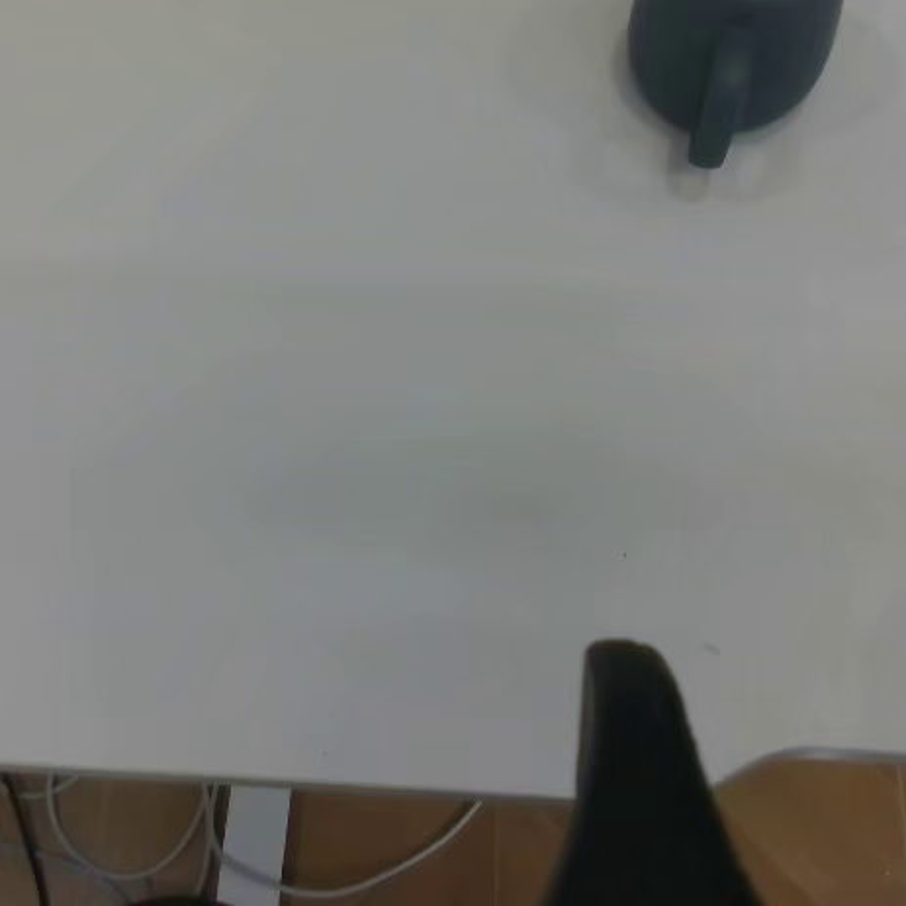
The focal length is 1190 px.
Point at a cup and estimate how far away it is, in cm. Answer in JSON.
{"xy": [730, 44], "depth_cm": 50.9}
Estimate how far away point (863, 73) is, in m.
0.58
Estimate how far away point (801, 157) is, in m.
0.56
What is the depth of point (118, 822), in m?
1.24
